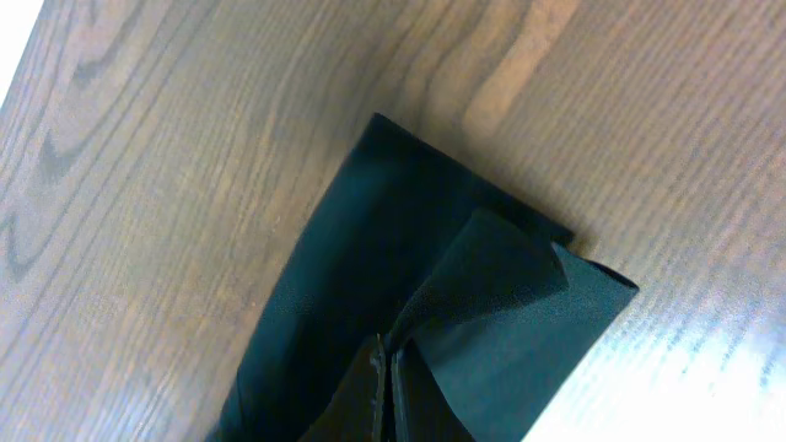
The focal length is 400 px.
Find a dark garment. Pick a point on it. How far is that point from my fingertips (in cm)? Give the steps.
Where the fingertips would meet: at (388, 365), depth ≈ 9.5 cm
Dark garment: at (421, 241), depth ≈ 20.9 cm
Forward = object depth − fingertip depth = 20.9 − 9.5 = 11.4 cm
Right of the fingertips ≈ 1.7 cm
Down from the fingertips ≈ -2.3 cm
Straight-line distance = √(forward² + right² + down²) = √(11.4² + 1.7² + (-2.3)²) = 11.8 cm
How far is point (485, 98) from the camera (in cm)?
19.7
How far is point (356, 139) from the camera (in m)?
0.221
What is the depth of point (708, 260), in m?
0.168
